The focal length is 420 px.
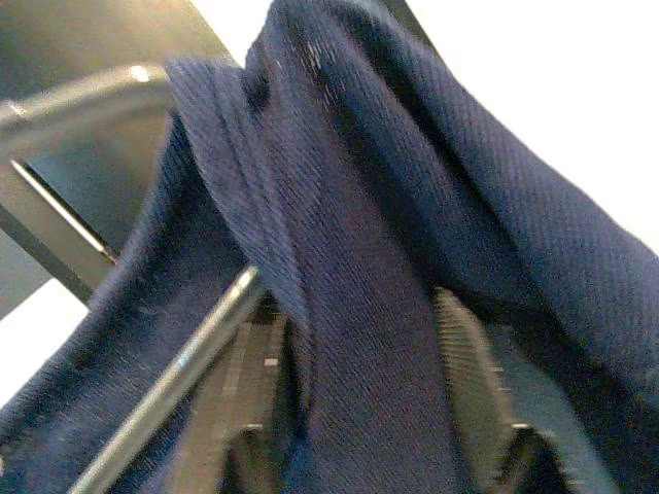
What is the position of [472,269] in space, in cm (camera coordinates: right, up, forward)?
(2.9, -0.6, 8.4)

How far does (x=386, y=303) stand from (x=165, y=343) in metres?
0.050

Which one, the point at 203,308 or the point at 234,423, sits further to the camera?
the point at 203,308

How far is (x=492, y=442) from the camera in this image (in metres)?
0.068

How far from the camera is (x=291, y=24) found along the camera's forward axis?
0.256ft

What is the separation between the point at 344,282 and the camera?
8.2 centimetres

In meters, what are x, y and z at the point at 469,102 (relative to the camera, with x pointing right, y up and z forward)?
(0.025, 0.025, 0.075)

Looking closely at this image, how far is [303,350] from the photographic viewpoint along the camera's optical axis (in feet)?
0.244

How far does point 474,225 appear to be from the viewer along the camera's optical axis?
80 mm

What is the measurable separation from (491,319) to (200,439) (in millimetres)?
59

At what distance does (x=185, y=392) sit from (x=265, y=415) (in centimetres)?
3.3

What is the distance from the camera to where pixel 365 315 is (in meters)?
0.080

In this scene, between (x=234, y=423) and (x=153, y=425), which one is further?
(x=153, y=425)

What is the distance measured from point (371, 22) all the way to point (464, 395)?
7.4cm

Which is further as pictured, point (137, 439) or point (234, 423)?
point (137, 439)

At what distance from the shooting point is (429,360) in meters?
0.084

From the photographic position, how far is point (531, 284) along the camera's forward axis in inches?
3.13

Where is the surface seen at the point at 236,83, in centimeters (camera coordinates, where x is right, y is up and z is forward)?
(-1.6, 2.8, 7.4)

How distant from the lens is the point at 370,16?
80 mm

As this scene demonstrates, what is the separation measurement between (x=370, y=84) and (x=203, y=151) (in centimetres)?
3.4

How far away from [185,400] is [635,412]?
0.088 metres
